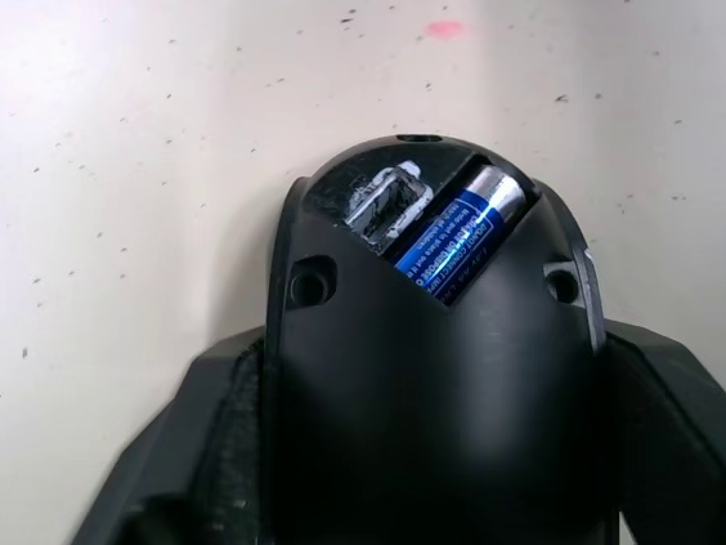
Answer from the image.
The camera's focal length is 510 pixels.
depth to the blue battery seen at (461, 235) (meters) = 0.09
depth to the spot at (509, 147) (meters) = 0.12
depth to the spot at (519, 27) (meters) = 0.13
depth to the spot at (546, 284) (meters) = 0.08
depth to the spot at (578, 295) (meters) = 0.08
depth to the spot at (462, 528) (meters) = 0.07
